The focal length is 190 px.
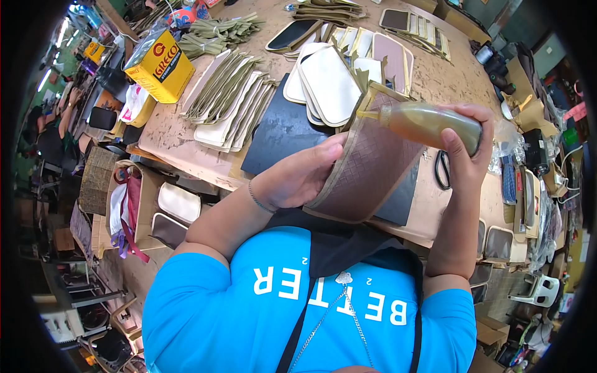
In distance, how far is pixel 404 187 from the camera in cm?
40.3

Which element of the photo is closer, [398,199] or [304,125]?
[398,199]

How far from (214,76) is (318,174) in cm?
40.6

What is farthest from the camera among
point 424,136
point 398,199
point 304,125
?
point 304,125

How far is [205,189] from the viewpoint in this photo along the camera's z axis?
1167mm

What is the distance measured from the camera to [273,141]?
0.43 metres

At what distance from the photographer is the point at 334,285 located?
0.719 feet

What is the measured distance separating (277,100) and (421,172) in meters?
0.41

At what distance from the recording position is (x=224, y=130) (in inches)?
16.54

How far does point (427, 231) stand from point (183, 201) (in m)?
0.80

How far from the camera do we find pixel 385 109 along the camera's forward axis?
0.632ft

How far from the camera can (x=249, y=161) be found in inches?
16.87

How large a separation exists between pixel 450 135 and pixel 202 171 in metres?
0.53

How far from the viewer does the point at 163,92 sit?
0.43 meters

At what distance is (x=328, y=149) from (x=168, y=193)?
2.353 ft

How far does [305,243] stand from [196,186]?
1.18 m

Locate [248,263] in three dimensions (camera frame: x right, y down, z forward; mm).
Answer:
(-77, 110, 241)

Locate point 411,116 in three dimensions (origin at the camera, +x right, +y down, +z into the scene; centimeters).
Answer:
(11.7, -7.4, 17.6)

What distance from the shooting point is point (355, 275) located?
0.23 m

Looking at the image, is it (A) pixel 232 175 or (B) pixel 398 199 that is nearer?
(B) pixel 398 199

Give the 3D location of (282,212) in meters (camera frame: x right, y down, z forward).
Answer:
(-0.049, 0.066, 0.437)

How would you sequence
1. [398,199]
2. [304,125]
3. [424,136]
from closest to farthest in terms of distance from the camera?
1. [424,136]
2. [398,199]
3. [304,125]
